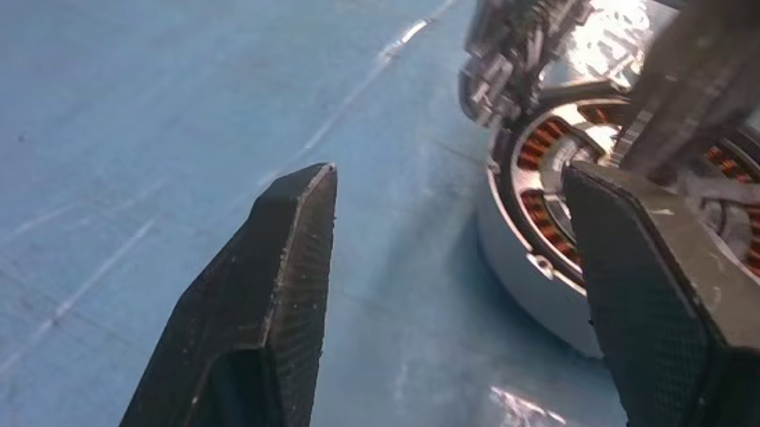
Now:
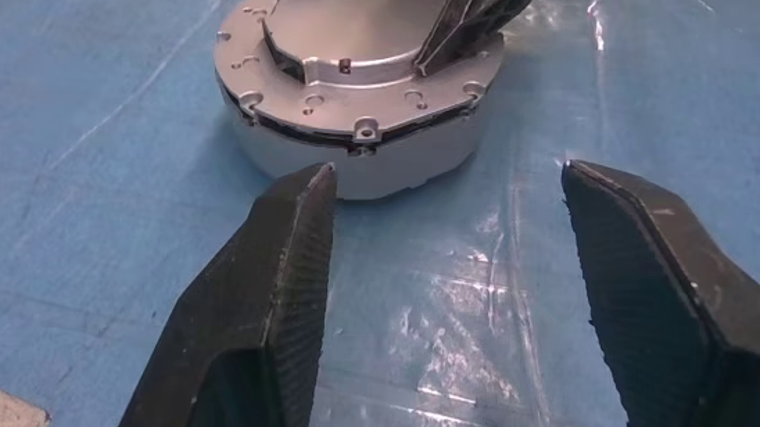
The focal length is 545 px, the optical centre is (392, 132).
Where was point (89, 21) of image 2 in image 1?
[258, 65]
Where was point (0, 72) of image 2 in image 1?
[172, 108]
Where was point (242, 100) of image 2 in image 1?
moved
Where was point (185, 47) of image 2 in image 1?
[351, 109]
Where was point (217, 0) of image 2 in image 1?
[385, 60]
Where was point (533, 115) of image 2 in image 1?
hidden
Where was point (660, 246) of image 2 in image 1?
on the gripper
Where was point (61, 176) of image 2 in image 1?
[223, 236]
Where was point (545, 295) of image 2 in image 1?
out of view
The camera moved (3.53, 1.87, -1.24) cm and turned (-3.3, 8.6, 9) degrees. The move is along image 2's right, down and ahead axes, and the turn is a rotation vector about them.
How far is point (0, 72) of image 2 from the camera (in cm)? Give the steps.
Same point in image 1: (172, 108)
Lens distortion: too large to triangulate
Depth: about 21.0 cm
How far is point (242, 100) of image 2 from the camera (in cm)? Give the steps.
Same point in image 1: it moved, so can't triangulate
Depth: about 15.5 cm
